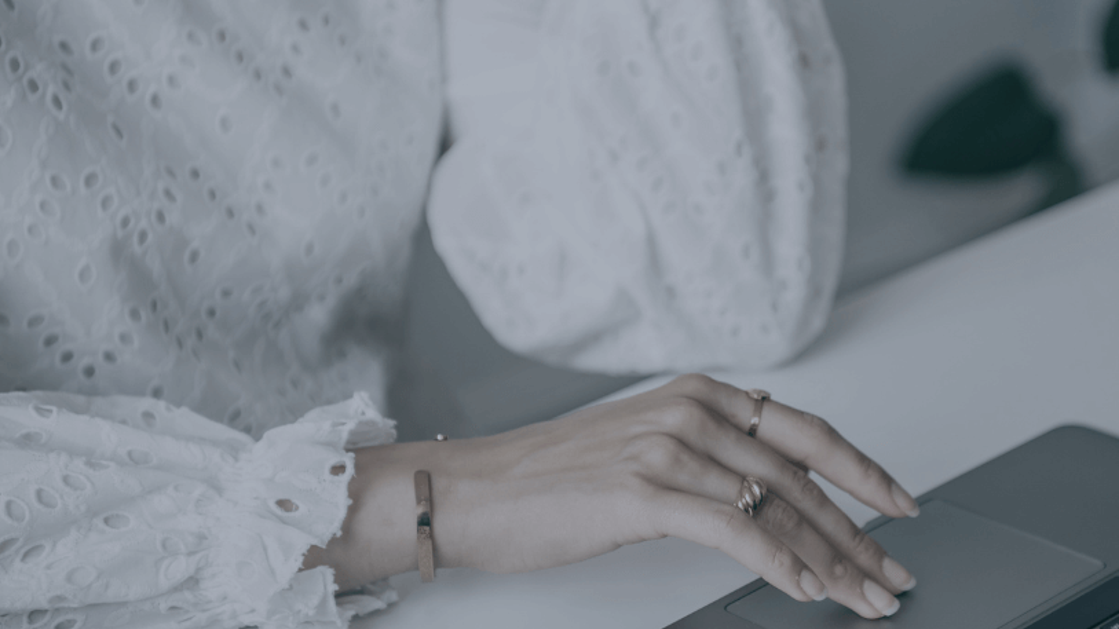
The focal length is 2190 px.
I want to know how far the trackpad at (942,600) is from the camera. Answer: 796 millimetres
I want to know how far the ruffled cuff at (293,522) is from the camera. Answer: 831 millimetres
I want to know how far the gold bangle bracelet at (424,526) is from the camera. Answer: 837 millimetres
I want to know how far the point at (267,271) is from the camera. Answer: 1053 millimetres
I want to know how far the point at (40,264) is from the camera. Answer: 953 millimetres
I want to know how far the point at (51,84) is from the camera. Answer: 960 millimetres
